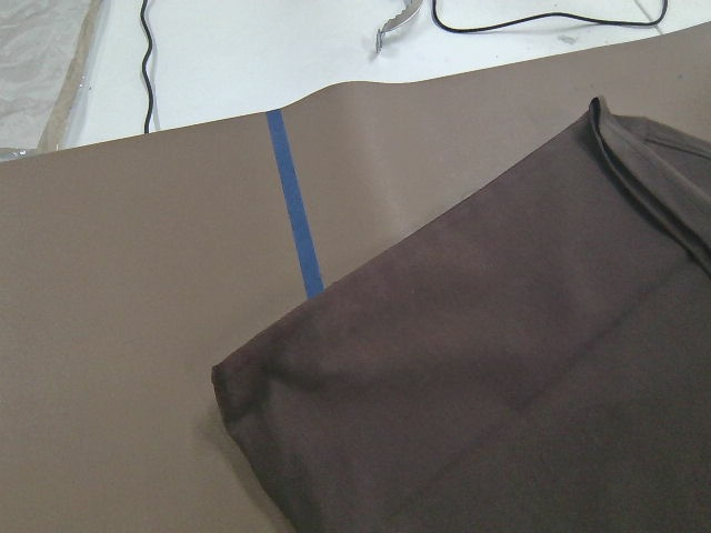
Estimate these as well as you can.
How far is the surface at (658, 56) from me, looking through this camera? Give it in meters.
Around 0.367 m.
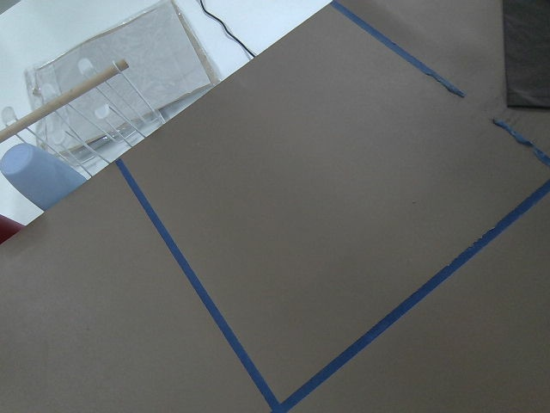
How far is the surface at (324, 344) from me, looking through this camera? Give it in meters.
Around 0.425 m.
